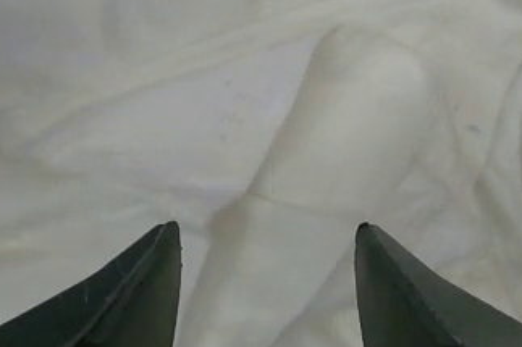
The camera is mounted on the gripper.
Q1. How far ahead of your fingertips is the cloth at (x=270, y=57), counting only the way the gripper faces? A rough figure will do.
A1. approximately 0.11 m

